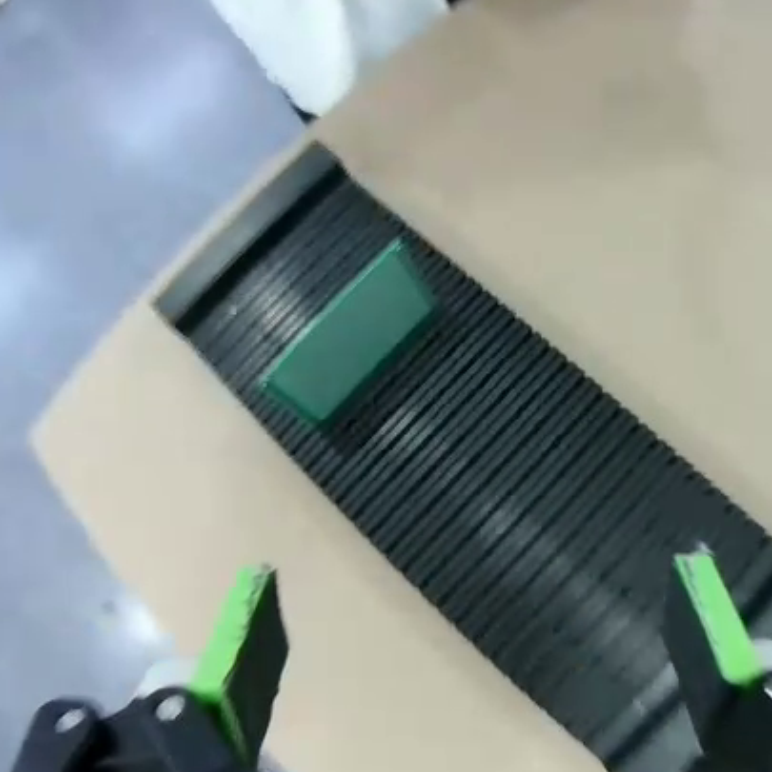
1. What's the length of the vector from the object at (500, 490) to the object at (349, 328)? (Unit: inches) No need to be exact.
5 in
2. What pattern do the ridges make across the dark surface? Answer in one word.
Stripes
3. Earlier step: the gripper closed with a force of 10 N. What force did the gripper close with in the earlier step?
The gripper closed with a force of 10 N.
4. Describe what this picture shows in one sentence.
A gripper with bright green strips on its fingers is above a dark ridged surface set in a tan panel, with a green block lying on the ridges.
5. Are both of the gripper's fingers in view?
Yes, both gripper fingers are in view.
